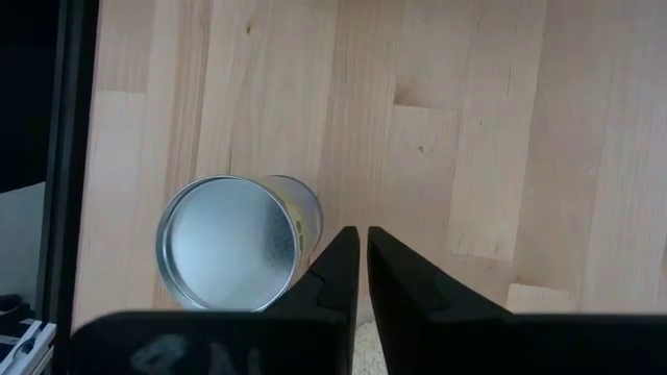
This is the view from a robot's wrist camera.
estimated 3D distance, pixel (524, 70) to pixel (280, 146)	0.177 metres
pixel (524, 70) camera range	0.228 metres
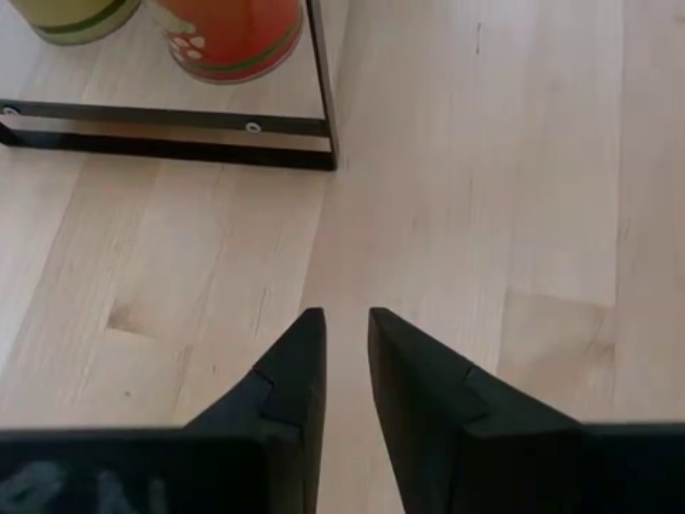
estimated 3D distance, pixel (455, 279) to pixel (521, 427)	0.167 metres
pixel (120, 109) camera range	0.210 metres
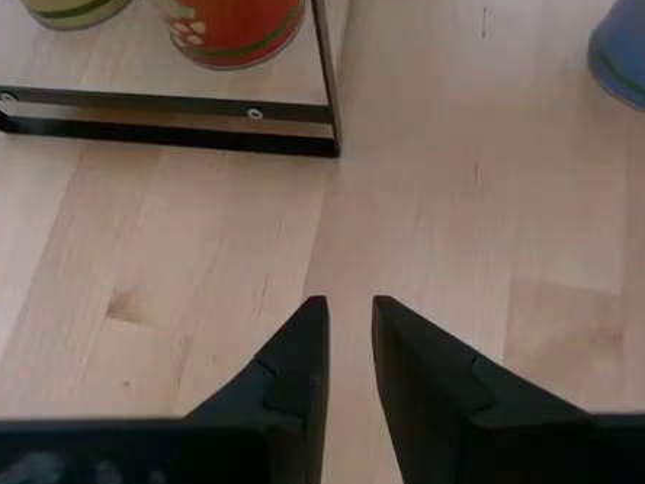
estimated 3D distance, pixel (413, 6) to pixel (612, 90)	0.115 metres
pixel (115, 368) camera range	0.220 metres
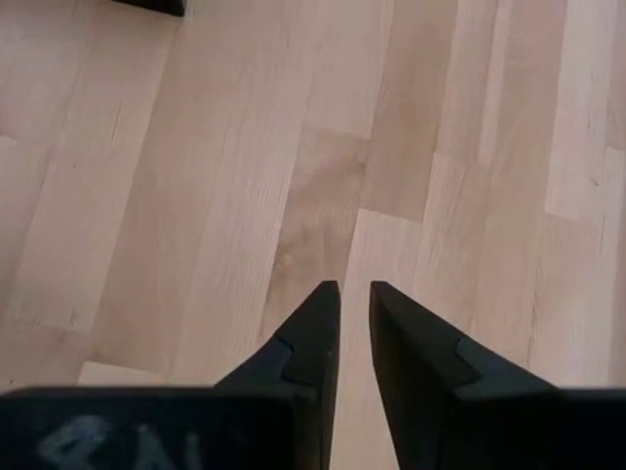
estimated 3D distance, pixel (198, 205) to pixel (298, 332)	0.198 metres
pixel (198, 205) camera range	0.259 metres
